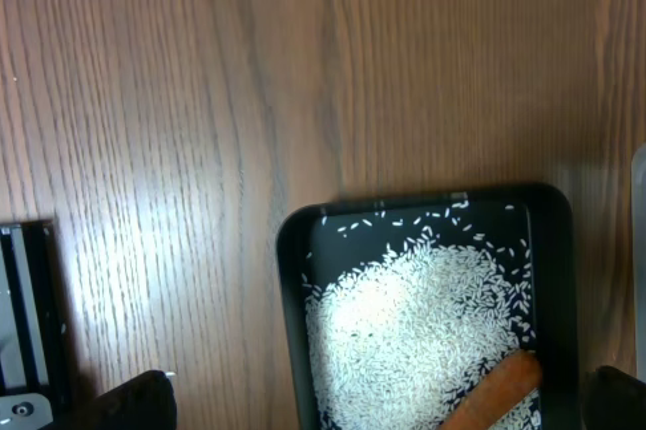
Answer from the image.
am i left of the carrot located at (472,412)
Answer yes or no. Yes.
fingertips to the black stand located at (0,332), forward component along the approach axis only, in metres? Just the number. 0.139
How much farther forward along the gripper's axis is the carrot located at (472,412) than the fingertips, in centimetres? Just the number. 14.8
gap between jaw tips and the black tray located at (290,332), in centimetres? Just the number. 21.3
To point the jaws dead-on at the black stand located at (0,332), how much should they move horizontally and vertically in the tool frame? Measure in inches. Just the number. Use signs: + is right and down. (-9.1, 3.7)
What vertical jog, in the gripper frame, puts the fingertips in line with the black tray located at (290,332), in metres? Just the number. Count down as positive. 0.116
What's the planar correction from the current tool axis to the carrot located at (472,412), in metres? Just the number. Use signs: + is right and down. (0.069, 0.170)
